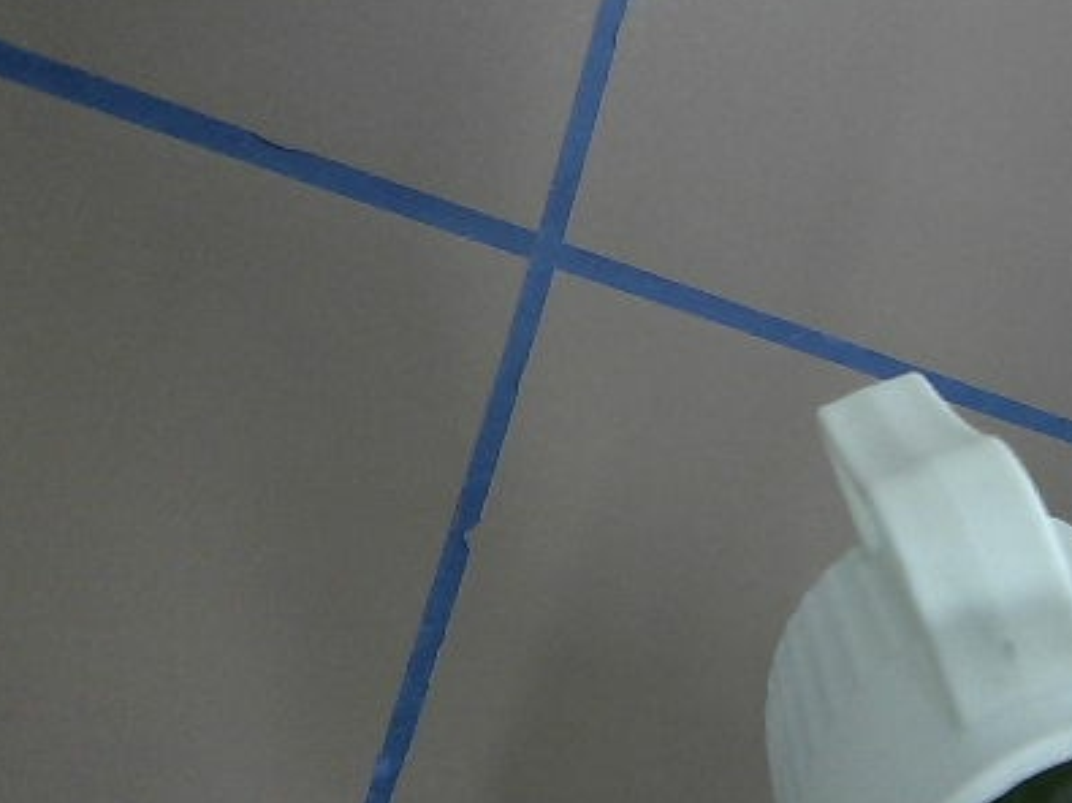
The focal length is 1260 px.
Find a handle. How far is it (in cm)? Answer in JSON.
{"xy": [948, 514], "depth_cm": 19.1}
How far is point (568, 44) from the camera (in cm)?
44.6
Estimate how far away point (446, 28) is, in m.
0.425
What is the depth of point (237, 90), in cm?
39.5
